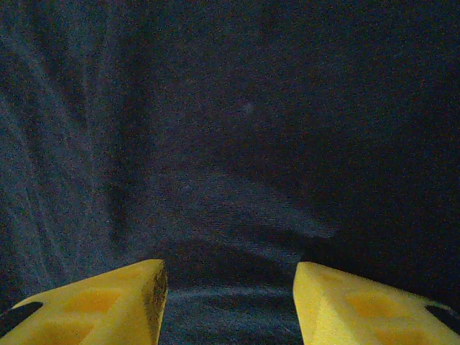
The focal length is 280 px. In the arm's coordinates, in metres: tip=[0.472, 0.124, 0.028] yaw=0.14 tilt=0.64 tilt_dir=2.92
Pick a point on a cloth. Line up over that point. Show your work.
Cloth: pixel (237, 216)
Spot straight below the gripper: (247, 260)
Gap right in the image: about -0.005 m
Gap up in the image: about 0.017 m
Image right, in the arm's axes = (cos(yaw), sin(yaw)) = (cos(0.14), sin(0.14)) = (0.990, 0.140)
Image up, in the arm's axes = (-sin(yaw), cos(yaw)) = (-0.140, 0.990)
Move = gap right * image right + gap up * image up = -0.005 * (0.990, 0.140) + 0.017 * (-0.140, 0.990) = (-0.007, 0.016) m
Target = tip + move = (0.472, 0.124) + (-0.007, 0.016) = (0.465, 0.140) m
Length of the move = sqrt((-0.007)^2 + 0.016^2) = 0.017 m
Already lined up (within 0.02 m)? 0.017 < 0.02, so yes
